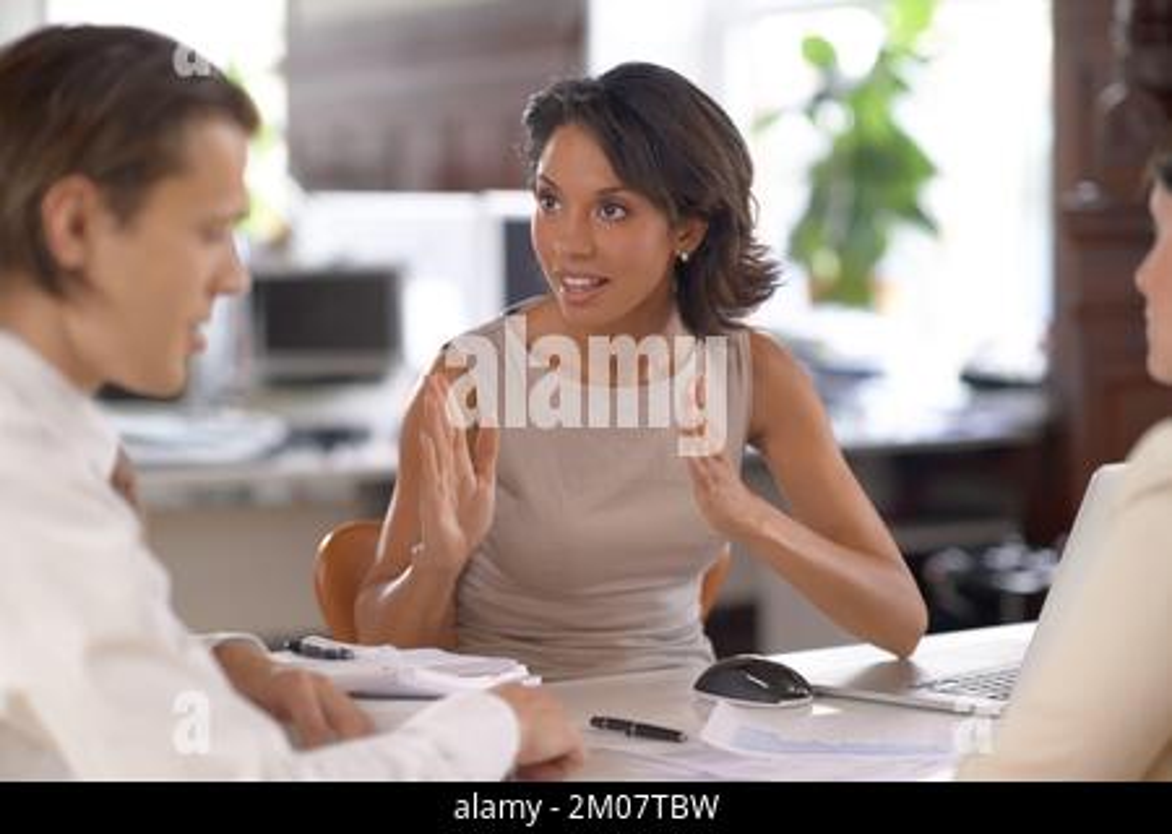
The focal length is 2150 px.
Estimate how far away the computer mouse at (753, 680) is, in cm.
221.7
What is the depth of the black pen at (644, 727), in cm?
205.3
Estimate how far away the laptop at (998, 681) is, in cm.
227.7
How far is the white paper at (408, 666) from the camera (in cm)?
201.2
